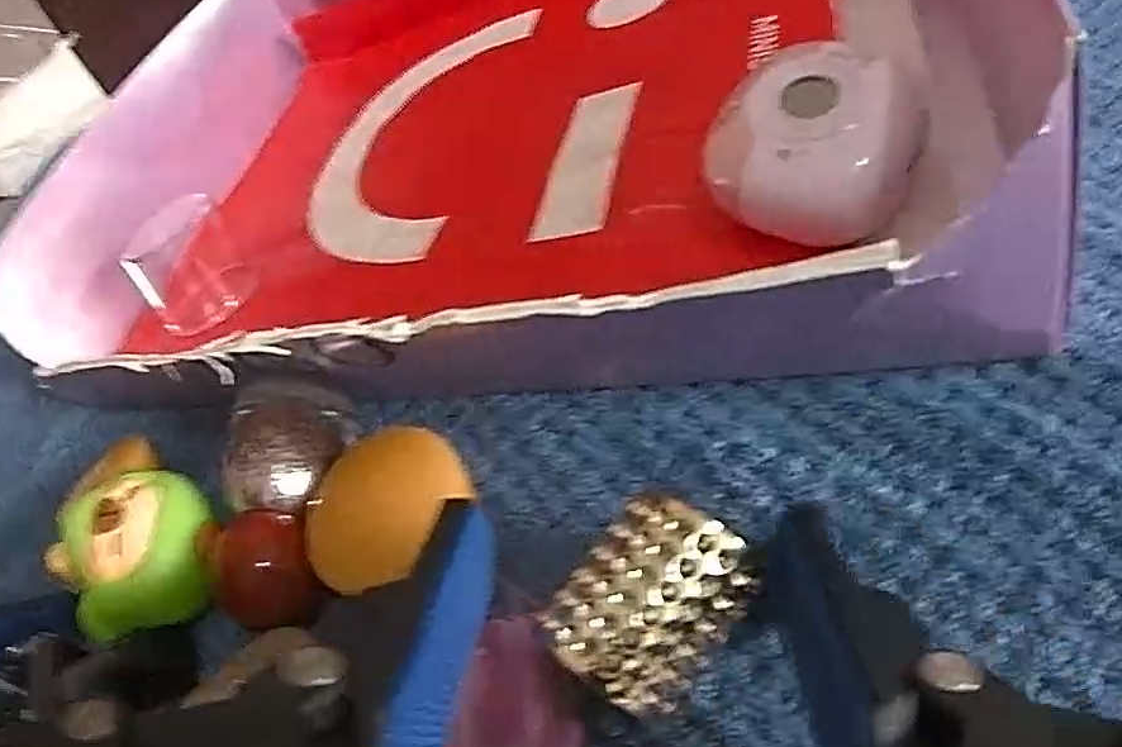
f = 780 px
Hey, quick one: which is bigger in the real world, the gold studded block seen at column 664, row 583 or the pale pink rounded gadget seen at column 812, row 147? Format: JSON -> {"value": "pale pink rounded gadget"}
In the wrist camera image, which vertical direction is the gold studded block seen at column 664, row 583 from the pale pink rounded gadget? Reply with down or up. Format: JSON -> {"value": "down"}
